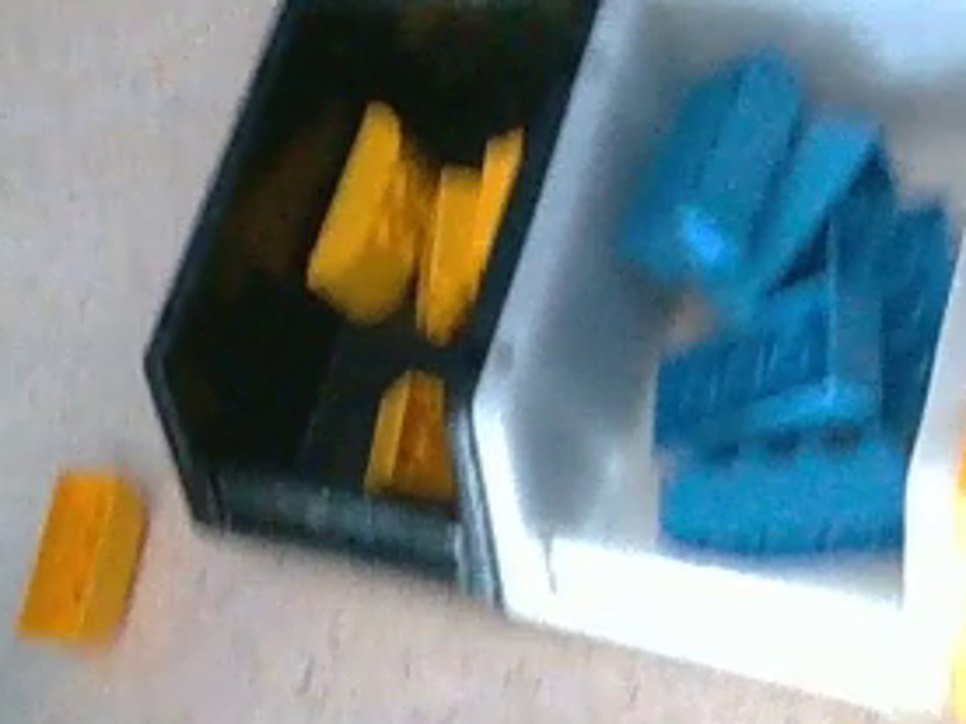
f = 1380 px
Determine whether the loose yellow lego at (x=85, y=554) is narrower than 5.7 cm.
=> Yes
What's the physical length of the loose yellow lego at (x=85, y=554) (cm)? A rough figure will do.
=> 6 cm, roughly.
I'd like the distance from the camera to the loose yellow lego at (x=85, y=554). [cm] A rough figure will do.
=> Looks like 49 cm.
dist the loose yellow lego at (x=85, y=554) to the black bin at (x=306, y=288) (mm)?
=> Roughly 124 mm in a straight line.
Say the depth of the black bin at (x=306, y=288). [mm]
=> I'd estimate 465 mm.
